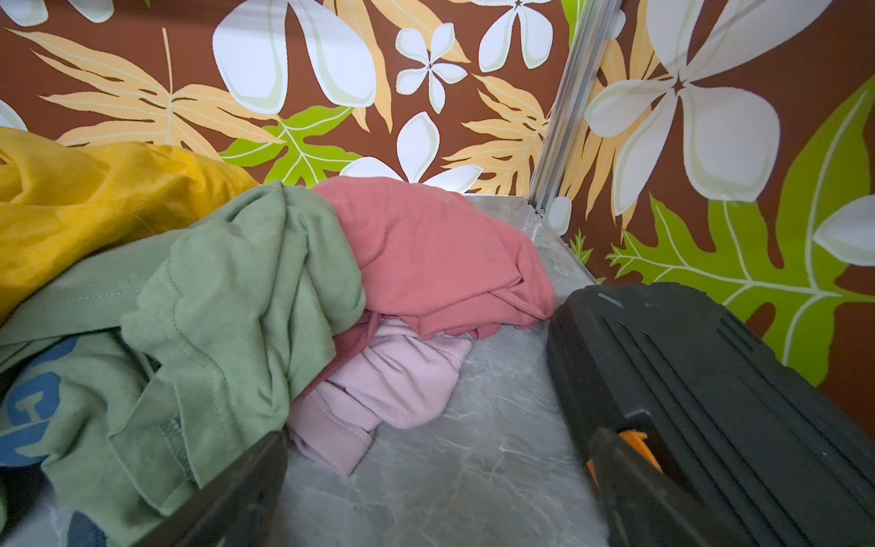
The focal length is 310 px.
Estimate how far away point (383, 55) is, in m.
0.390
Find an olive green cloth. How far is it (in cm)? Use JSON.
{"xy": [177, 388], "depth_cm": 15.4}
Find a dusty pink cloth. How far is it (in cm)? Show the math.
Pixel: (393, 386)
Endpoints: (351, 359), (414, 426)
Size in the image = √((414 − 351)² + (426 − 359)²) = 92 px
Actual size ≈ 6.0 cm
Depth = focal length × actual size ÷ size in the image = 310 × 6.0 ÷ 92 = 20.2 cm
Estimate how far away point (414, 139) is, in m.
0.459
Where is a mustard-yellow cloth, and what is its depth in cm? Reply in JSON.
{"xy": [89, 198], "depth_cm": 18.8}
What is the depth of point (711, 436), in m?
0.159
